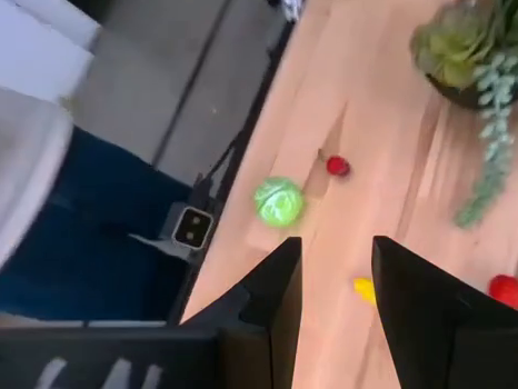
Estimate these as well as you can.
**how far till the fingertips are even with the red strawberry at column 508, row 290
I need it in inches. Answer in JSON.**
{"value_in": 4.5}

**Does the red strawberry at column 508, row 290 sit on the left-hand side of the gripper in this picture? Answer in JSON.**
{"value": false}

